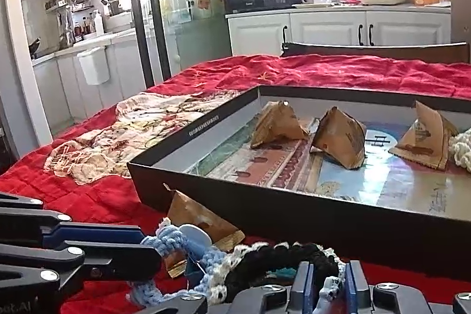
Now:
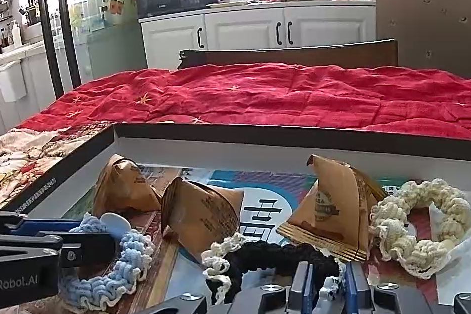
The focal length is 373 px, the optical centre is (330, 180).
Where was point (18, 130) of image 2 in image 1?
[148, 93]
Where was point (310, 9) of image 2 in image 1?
[390, 14]
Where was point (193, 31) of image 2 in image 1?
[279, 29]
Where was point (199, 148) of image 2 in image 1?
[328, 104]
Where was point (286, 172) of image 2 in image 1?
[391, 122]
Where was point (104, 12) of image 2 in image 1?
[190, 6]
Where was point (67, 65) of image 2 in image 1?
[157, 53]
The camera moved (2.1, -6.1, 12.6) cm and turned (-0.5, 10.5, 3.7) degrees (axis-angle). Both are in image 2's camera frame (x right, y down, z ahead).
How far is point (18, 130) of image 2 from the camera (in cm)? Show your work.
Same point in image 1: (148, 93)
Lens distortion: too large to triangulate
Depth ≈ 40.9 cm
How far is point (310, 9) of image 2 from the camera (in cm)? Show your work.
Same point in image 1: (390, 14)
Lens distortion: too large to triangulate
Depth ≈ 162.1 cm
